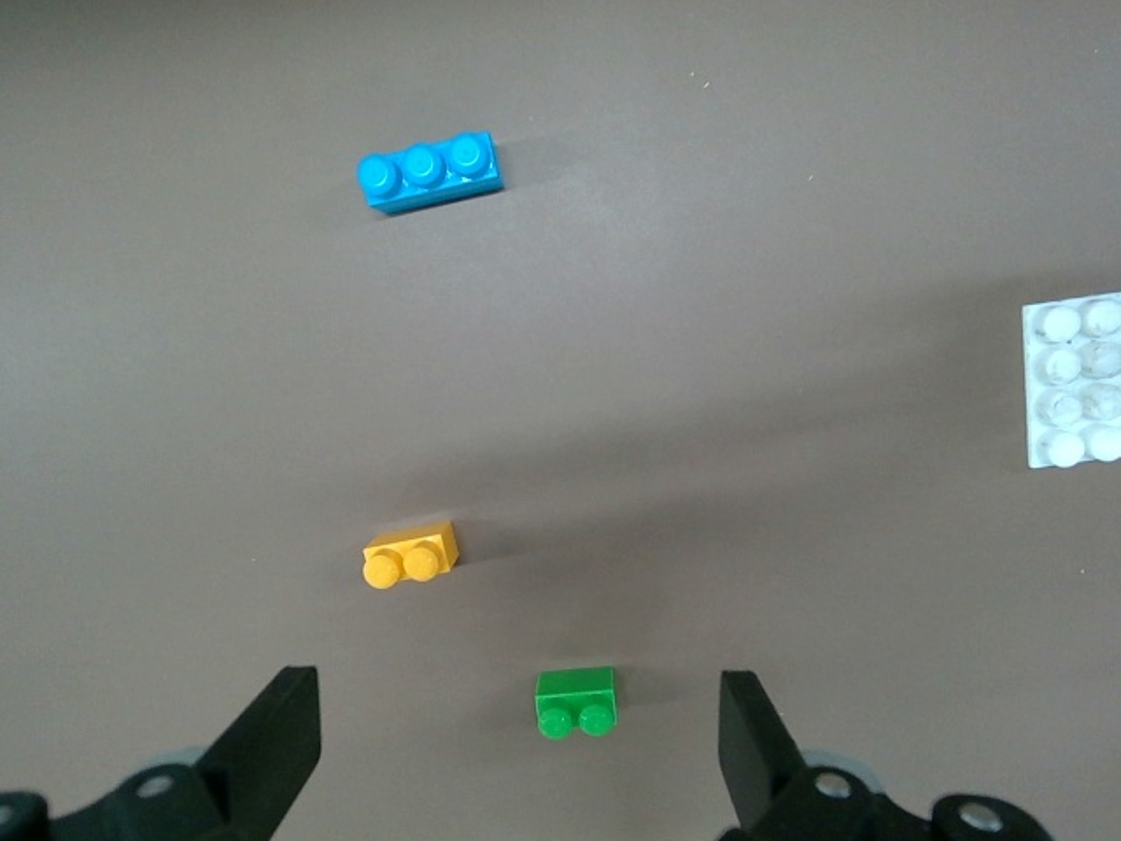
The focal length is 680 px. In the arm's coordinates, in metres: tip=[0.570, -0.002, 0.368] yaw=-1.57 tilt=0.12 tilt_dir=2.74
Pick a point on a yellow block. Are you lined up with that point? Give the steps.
Yellow block: pixel (408, 558)
Going straight down, the gripper lands at: (574, 414)
Error right in the image ≈ -0.122 m
Error up in the image ≈ -0.095 m
Image right, in the arm's axes = (cos(yaw), sin(yaw)) = (cos(-1.57), sin(-1.57)) = (0.001, -1.000)
Image up, in the arm's axes = (-sin(yaw), cos(yaw)) = (1.000, 0.001)
Move = error right × image right + error up × image up = -0.122 × (0.001, -1.000) + (-0.095) × (1.000, 0.001) = (-0.095, 0.122) m
Target = tip + move = (0.570, -0.002) + (-0.095, 0.122) = (0.475, 0.120) m
Distance to move = √((-0.095)² + 0.122²) = 0.155 m
Lined up (within 0.02 m)? 0.155 ≥ 0.02, so no
